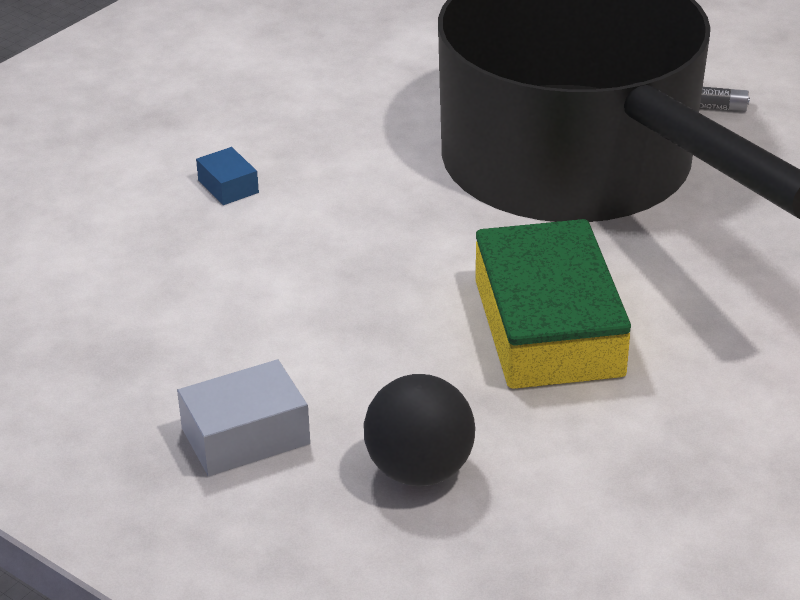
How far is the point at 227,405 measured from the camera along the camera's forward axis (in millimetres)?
867

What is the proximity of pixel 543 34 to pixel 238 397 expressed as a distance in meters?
0.401

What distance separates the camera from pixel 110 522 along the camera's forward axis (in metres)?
0.841

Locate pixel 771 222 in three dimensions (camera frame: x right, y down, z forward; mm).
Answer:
(230, -48, 1040)

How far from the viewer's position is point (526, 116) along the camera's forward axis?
100.1 centimetres

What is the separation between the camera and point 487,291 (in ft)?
3.125

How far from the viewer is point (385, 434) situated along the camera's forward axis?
2.715 ft

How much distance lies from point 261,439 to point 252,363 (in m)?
0.081

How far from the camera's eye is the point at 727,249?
1018mm

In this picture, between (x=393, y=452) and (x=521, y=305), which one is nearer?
(x=393, y=452)

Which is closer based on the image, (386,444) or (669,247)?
(386,444)

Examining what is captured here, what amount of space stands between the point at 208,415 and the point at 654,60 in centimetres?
43.6

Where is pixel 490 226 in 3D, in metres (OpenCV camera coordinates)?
(0.056, -0.046, 1.040)

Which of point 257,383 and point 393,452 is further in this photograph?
point 257,383

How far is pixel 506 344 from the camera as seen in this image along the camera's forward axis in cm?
90.6

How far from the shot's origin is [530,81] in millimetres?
1164

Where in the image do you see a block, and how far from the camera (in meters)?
(244, 417), 0.860 meters

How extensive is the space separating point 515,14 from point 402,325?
0.906 ft
